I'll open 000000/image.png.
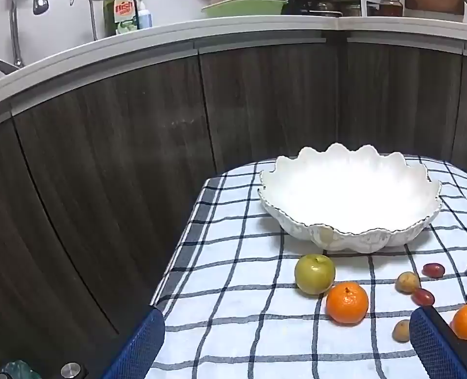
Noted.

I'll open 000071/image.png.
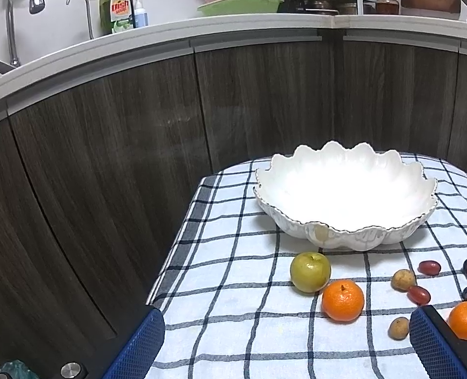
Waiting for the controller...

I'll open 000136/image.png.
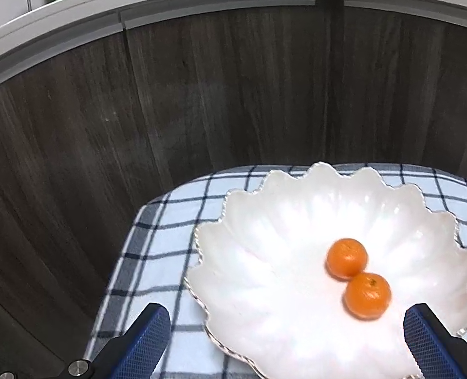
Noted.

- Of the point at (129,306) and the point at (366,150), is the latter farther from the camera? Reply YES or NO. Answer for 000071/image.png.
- NO
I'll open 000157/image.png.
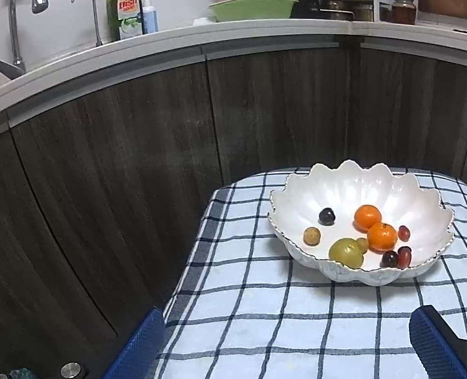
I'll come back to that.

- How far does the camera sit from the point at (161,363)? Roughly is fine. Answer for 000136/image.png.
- 10 in
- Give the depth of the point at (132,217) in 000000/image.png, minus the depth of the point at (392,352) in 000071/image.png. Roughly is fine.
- 16 in
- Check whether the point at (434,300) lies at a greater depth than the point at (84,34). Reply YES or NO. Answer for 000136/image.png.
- NO
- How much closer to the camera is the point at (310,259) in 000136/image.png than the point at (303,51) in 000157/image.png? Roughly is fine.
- 14 in
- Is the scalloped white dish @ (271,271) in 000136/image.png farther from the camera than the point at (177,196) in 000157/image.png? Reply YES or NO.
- NO
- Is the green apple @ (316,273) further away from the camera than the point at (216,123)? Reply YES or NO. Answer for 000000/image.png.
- NO
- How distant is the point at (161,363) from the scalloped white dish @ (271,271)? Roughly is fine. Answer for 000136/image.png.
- 6 in
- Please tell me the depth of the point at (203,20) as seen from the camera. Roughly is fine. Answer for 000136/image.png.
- 17 in
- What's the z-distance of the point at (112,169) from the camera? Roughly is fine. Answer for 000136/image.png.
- 18 in
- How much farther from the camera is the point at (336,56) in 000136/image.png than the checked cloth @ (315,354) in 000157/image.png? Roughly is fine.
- 13 in
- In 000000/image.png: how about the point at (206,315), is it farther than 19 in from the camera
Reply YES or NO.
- NO
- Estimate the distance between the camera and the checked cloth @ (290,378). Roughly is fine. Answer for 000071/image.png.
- 9 in
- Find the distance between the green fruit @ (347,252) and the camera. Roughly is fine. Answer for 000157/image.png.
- 14 in
